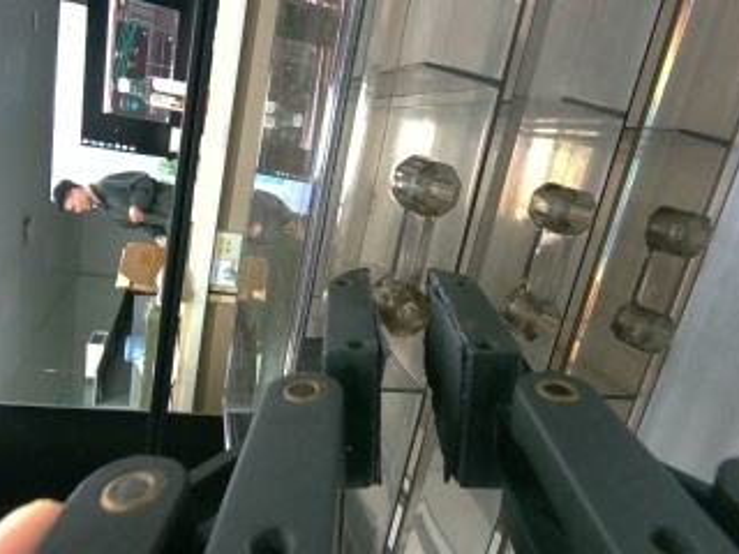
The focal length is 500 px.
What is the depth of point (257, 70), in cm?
137.4
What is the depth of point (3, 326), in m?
3.327
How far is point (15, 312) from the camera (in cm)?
331.7
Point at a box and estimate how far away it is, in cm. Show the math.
Position in the image: (142, 259)
Edges: (136, 289), (145, 244)
Span in the image = √((145 − 136)² + (289 − 244)²) = 46 px
True span ≈ 14.8 cm
Depth = focal length × true span ÷ span in the image = 500 × 14.8 ÷ 46 = 160.9 cm
